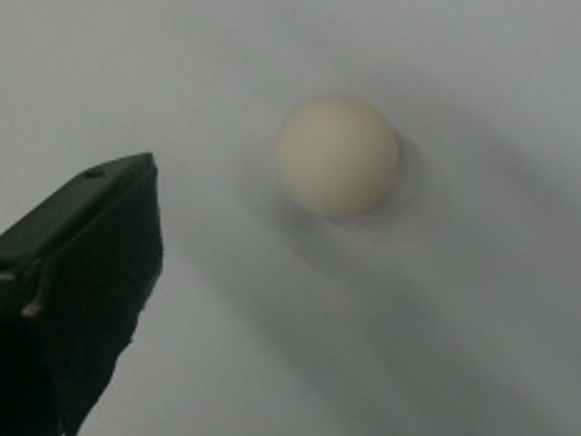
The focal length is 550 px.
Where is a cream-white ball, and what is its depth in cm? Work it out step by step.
Pixel: (339, 149)
Endpoints: (339, 93), (339, 216)
Apparent size = 216 - 93 = 123 px
True size ~ 4.0 cm
Depth = focal length * true size / apparent size = 550 * 4.0 / 123 = 17.9 cm
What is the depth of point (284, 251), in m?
0.188
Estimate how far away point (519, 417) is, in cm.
17.3
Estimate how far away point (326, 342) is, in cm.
17.9
